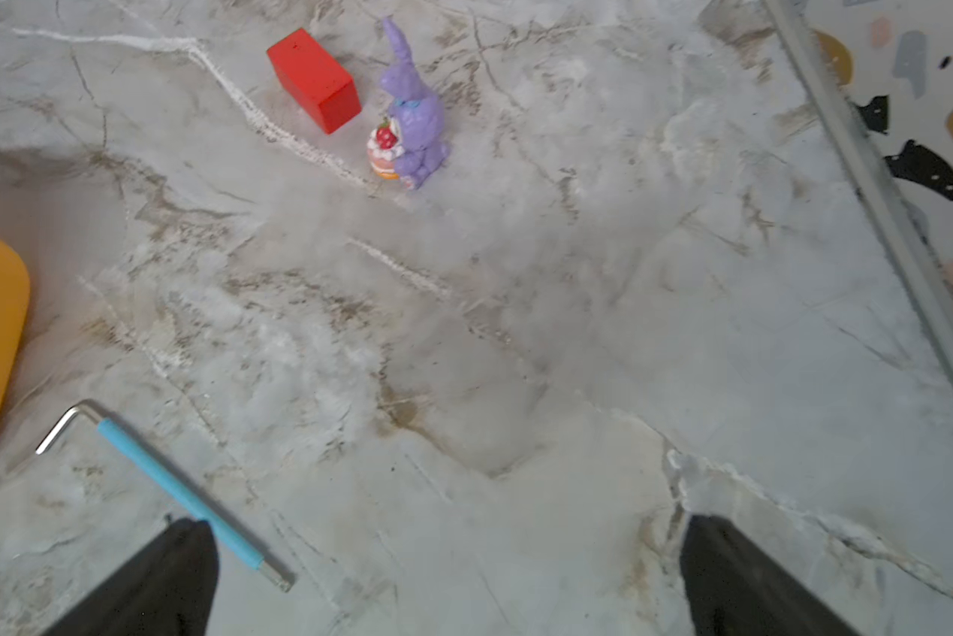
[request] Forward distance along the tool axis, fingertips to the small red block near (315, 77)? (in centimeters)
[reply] 25.9 cm.
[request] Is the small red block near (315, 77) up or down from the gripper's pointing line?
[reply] Move the gripper up.
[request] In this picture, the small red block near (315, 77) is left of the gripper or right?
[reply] From what I can see, left.
